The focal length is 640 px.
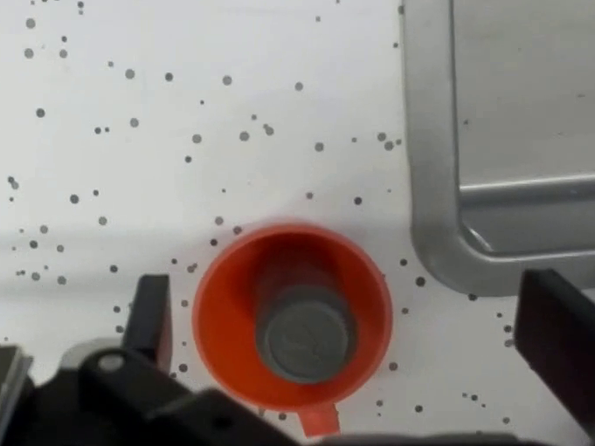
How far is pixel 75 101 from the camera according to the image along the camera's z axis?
0.693 feet

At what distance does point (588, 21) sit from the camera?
10.92 inches

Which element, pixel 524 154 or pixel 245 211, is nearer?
pixel 245 211

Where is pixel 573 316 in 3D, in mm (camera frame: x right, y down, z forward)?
(58, 20, 141)

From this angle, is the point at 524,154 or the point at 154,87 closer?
the point at 154,87

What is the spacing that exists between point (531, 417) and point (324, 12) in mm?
163

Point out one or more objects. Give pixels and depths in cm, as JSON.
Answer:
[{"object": "metal sink", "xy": [431, 171], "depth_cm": 21.8}, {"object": "orange cup", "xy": [223, 336], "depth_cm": 19.1}]

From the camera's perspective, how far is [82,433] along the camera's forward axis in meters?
0.111

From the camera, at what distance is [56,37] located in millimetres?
206

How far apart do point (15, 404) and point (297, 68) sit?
0.479ft

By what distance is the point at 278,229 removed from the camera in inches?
7.25

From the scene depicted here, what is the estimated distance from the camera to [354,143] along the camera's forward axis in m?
0.219

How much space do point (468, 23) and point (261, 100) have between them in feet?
0.362

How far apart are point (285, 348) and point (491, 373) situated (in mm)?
101

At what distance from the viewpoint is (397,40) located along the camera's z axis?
8.30 inches

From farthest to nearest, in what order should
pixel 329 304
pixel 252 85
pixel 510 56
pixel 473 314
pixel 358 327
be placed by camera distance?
pixel 510 56 → pixel 473 314 → pixel 252 85 → pixel 358 327 → pixel 329 304

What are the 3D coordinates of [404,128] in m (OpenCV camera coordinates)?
(0.035, -0.032, 0.218)

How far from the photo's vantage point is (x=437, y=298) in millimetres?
233
